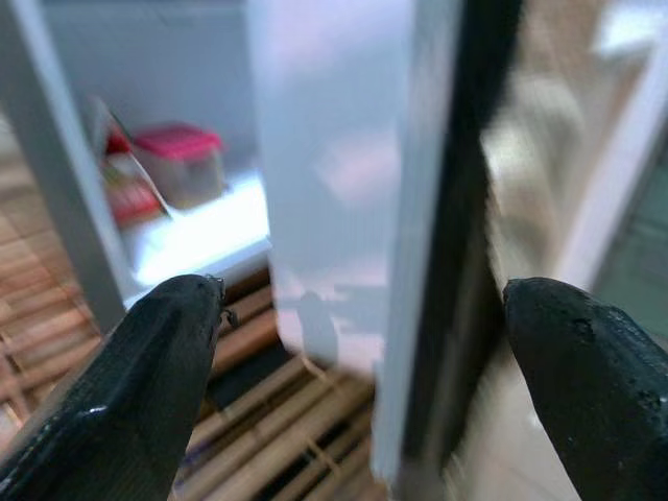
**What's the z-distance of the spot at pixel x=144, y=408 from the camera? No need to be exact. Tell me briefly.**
Roughly 6 cm.

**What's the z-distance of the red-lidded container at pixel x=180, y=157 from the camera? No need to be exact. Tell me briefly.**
Roughly 41 cm.

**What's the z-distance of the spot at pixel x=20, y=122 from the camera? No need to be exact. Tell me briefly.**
Roughly 25 cm.

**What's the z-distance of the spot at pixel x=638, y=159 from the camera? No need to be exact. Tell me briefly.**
Roughly 88 cm.

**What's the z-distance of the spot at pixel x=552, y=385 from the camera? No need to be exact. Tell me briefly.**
Roughly 8 cm.

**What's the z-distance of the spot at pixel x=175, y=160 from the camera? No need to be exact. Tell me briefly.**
Roughly 41 cm.

